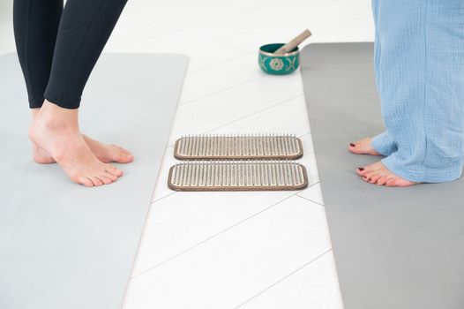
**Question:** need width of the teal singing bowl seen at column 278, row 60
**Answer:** 0.11 m.

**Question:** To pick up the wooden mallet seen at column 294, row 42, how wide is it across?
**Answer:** 0.02 m.

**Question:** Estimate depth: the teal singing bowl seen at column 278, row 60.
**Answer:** 2.68 m.

